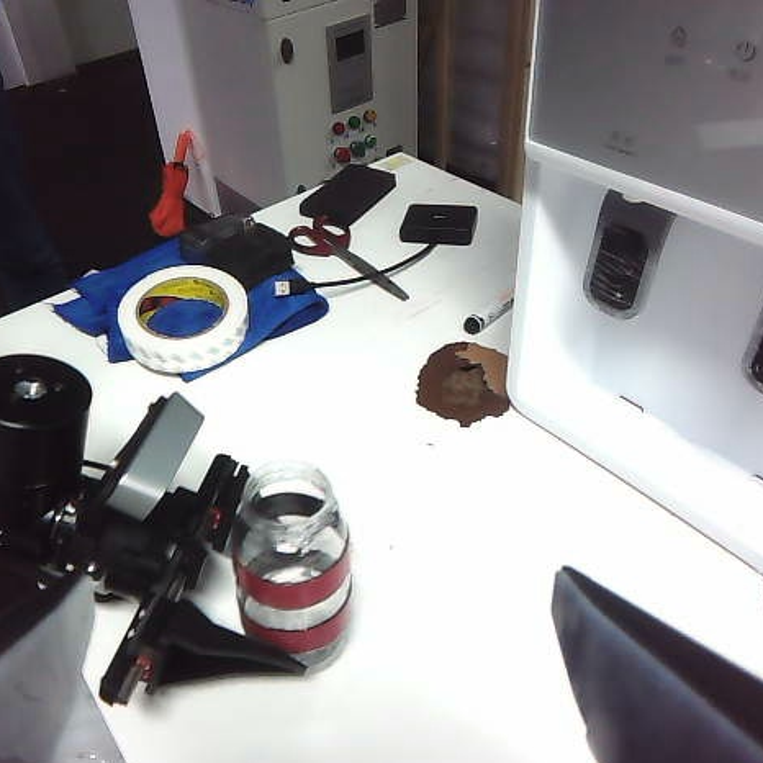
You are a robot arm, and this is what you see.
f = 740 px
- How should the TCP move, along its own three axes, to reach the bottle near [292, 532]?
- left by 0.1 inches / down by 6.6 inches / forward by 8.3 inches
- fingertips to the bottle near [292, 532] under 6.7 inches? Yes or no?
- no
